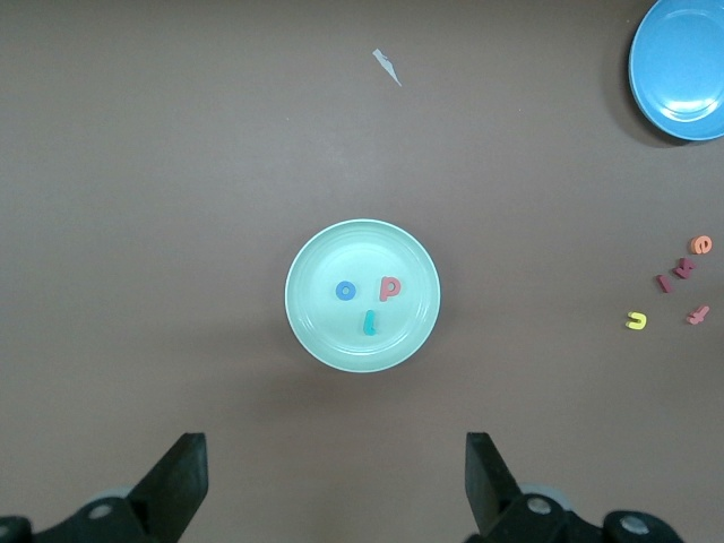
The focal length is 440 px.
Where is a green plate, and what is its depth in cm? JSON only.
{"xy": [363, 283], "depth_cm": 57.8}
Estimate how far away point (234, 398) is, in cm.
58.5
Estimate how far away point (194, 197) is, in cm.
55.2
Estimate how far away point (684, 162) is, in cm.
59.9
